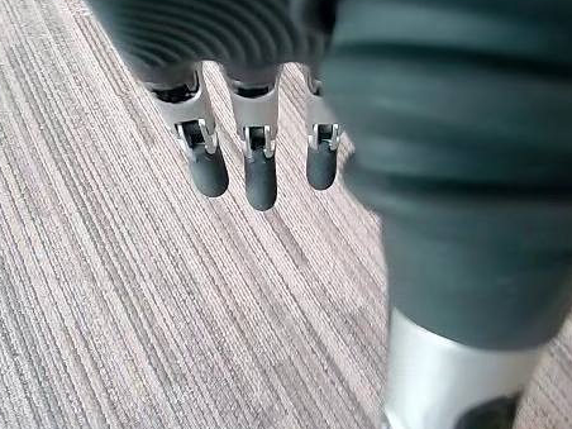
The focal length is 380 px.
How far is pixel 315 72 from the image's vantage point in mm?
90

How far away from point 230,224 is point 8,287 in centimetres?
24.8

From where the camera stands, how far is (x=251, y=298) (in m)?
0.41

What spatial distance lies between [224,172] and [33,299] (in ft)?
1.14

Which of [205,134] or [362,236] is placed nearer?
[205,134]

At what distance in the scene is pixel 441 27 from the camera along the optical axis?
0.05m

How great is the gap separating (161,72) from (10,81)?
1.826 ft

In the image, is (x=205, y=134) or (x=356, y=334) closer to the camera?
(x=205, y=134)

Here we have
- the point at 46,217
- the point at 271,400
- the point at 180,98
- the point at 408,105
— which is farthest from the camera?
the point at 46,217

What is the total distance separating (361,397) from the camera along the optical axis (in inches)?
14.37

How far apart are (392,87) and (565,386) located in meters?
0.46

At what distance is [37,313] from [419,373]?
0.45 meters

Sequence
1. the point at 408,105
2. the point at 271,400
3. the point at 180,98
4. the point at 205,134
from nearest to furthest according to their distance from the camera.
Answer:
the point at 408,105, the point at 180,98, the point at 205,134, the point at 271,400

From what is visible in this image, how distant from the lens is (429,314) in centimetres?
5.9

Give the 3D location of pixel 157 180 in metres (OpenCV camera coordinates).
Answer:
(-0.154, -0.040, 0.465)

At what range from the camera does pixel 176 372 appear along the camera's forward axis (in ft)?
1.22

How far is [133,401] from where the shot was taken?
0.36m

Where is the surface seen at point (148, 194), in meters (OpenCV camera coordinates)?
(-0.162, -0.023, 0.457)

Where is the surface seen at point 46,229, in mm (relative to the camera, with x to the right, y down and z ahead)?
(-272, 18, 435)

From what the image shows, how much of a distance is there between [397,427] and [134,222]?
421 mm

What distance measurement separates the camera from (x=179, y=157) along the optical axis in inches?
18.91

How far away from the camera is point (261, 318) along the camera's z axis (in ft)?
1.31
